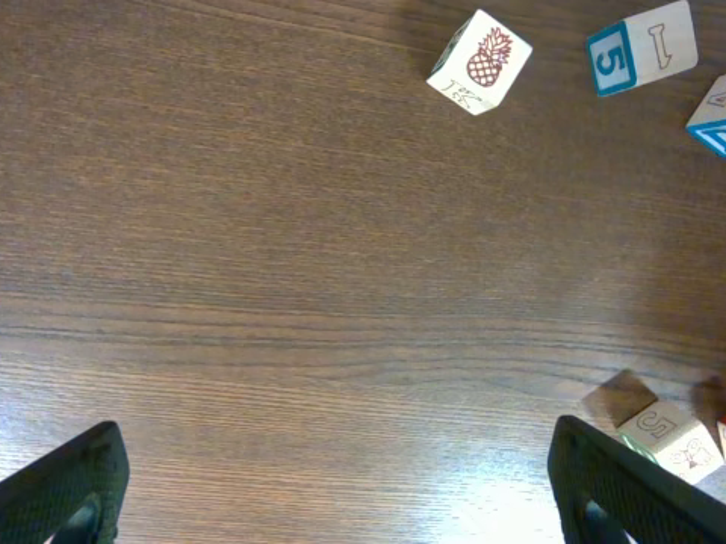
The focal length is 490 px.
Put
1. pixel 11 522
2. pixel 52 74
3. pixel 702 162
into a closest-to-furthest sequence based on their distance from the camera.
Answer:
pixel 11 522
pixel 52 74
pixel 702 162

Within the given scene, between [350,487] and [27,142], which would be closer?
[27,142]

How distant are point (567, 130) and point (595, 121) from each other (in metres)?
0.015

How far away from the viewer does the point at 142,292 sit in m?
0.239

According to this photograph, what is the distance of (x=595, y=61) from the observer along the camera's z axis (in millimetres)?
248

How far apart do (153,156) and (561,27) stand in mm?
212

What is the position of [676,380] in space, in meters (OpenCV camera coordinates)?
(0.180, 0.062, 0.287)

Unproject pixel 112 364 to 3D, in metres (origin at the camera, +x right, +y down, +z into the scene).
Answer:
(-0.126, 0.047, 0.241)

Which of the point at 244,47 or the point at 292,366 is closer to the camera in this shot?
the point at 244,47

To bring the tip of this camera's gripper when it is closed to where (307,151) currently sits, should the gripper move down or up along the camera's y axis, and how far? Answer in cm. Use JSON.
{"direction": "up", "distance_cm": 9.3}

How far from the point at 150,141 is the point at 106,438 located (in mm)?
180

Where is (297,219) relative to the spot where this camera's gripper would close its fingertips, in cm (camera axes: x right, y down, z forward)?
(-2.8, -6.0, 14.9)

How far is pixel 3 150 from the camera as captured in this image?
221 mm

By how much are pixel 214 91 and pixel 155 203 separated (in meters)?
0.061

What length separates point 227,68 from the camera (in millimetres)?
230

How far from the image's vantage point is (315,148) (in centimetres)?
24.1

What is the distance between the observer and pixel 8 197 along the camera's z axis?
22.4 centimetres

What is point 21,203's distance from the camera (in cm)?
22.5

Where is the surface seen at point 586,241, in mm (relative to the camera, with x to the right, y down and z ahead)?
(119, -17, 268)

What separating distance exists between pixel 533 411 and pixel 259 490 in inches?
6.17

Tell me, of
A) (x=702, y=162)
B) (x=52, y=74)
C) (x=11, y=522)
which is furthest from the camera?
(x=702, y=162)

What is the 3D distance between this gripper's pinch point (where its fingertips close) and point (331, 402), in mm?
169

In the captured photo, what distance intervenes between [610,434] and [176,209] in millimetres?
269

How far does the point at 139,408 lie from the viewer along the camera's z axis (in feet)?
0.808

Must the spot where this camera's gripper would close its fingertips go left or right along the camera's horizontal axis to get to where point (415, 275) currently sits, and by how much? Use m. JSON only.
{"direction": "right", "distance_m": 0.032}

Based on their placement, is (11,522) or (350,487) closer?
(11,522)

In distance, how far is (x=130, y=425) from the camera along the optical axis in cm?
24.7
